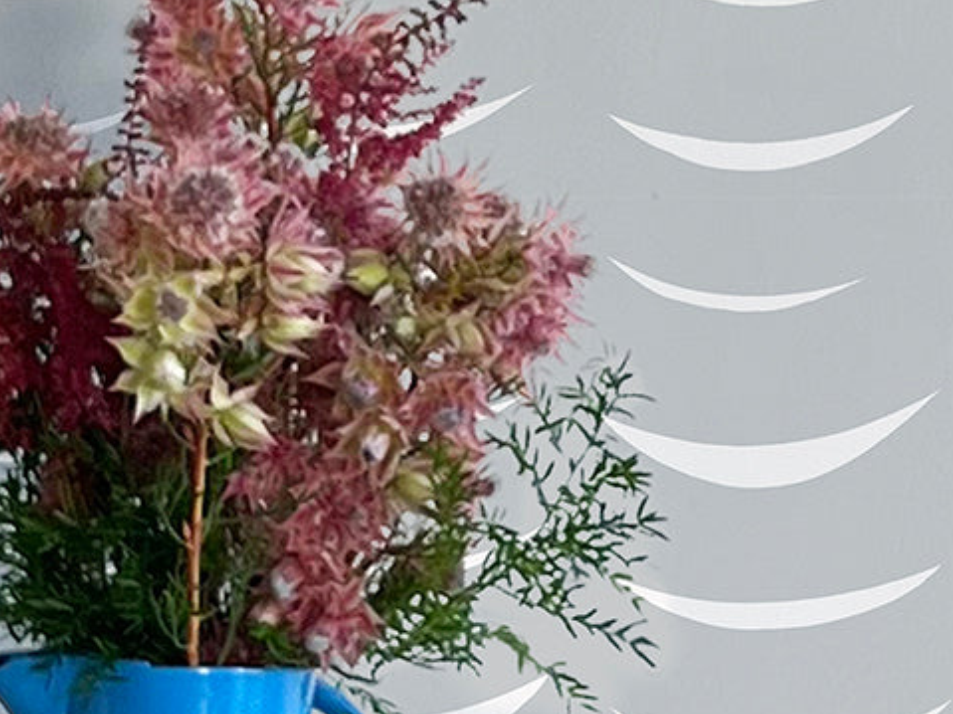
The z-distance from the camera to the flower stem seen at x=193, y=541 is 1.4m.
